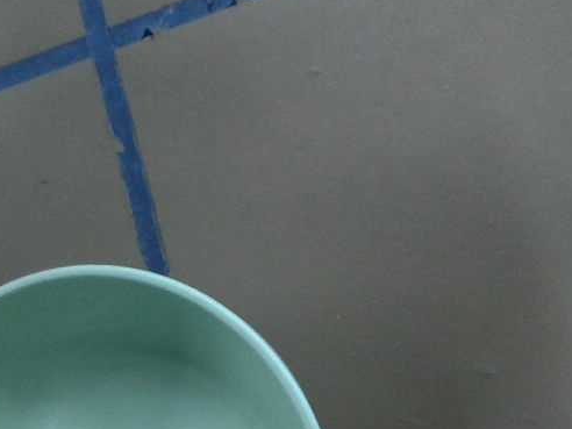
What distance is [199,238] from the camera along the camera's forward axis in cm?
20.7

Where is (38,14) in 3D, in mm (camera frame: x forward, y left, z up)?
(223, 103, 84)

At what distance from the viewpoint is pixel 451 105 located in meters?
0.20

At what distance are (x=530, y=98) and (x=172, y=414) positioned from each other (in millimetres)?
167

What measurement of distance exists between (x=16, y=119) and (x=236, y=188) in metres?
0.10

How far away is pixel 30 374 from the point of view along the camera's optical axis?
17.8 centimetres

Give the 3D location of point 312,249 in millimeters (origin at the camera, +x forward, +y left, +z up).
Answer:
(200, -10, -13)

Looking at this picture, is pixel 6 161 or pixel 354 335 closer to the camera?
pixel 354 335

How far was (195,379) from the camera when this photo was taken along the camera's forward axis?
18.3 cm

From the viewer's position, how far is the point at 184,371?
183 mm

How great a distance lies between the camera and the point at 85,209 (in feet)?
0.71

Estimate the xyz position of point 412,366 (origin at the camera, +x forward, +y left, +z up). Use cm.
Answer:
(19.1, -4.5, -5.4)

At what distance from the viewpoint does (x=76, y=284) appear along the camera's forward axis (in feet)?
0.54

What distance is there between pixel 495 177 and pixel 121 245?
0.14 meters

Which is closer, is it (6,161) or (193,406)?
(193,406)

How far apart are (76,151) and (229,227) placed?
7.1 cm

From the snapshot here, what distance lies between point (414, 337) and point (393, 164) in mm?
63

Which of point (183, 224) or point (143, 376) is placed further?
point (183, 224)

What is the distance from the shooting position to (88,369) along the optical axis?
0.600 feet

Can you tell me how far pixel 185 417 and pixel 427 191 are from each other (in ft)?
0.38

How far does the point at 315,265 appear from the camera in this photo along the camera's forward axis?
0.20 m
